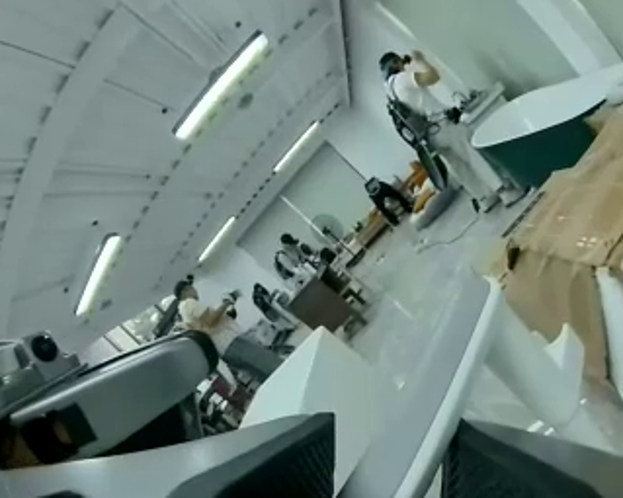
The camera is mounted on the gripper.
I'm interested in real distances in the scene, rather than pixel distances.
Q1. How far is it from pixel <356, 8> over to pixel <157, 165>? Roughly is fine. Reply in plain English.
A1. About 2.8m.

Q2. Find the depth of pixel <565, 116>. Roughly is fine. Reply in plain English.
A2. It's 1.1m away.

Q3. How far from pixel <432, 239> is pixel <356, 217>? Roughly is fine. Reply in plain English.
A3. Somewhere around 2.3m.

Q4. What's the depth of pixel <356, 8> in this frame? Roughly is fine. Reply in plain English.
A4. I'd say 2.8m.

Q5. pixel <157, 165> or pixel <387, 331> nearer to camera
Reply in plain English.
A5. That would be pixel <387, 331>.

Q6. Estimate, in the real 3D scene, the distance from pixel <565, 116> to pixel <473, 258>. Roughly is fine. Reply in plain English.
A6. It's about 1.2m.

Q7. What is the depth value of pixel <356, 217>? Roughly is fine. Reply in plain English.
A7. It's about 5.3m away.

